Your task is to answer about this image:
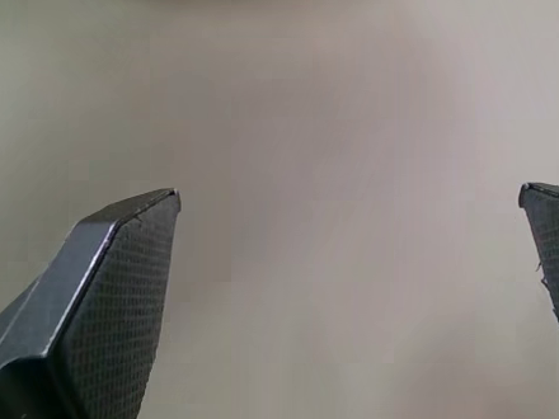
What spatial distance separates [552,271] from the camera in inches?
3.54

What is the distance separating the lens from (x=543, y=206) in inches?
3.61

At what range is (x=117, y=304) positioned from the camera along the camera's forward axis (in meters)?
0.073

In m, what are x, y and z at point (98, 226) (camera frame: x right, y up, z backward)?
(-0.026, -0.002, -0.075)

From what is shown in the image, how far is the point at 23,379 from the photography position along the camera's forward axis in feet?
0.191

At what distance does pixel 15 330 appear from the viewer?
61 millimetres

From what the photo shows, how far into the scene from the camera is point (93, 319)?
0.066m

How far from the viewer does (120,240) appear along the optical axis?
2.88 inches

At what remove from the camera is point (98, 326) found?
6.7 cm

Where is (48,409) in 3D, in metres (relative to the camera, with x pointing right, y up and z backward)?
(-0.027, -0.024, -0.062)

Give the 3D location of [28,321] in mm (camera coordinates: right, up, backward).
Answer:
(-30, -13, -61)

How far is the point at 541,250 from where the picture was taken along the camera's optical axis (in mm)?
94
